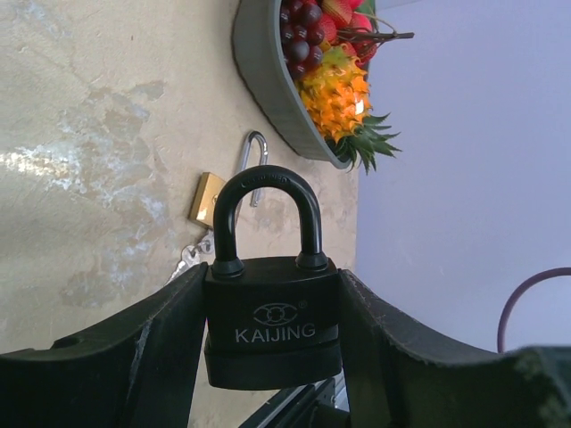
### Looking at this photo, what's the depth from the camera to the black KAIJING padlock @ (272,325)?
13.3 cm

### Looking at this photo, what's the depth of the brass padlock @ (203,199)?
30.0 cm

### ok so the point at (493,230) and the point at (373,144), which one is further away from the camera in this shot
The point at (493,230)

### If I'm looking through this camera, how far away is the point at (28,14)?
18.8 cm

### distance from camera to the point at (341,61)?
37.1 cm

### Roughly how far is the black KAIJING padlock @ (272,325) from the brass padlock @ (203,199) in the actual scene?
18.9 cm

